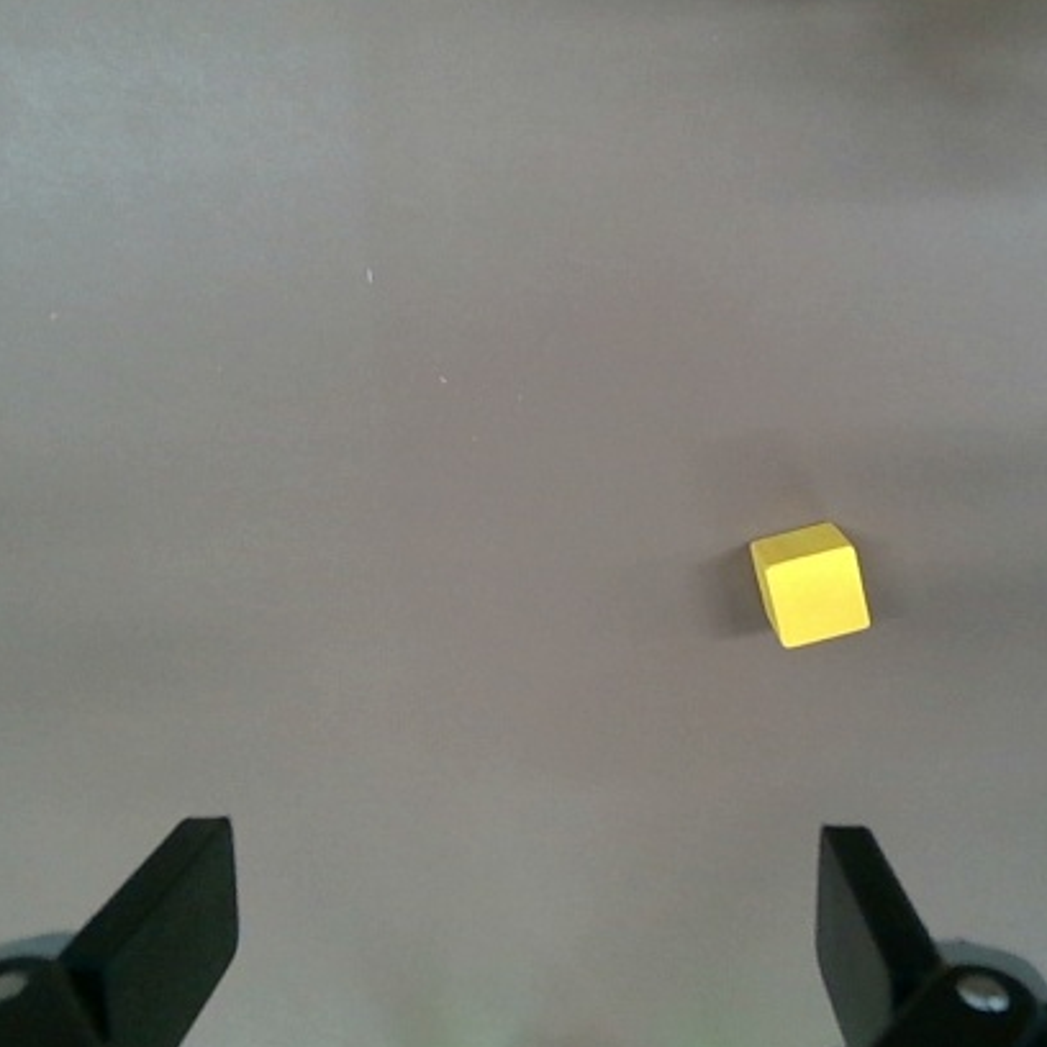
| true width of the block at (x=809, y=583) | 5.6 cm. |
| depth reading for the block at (x=809, y=583) | 52.9 cm. |
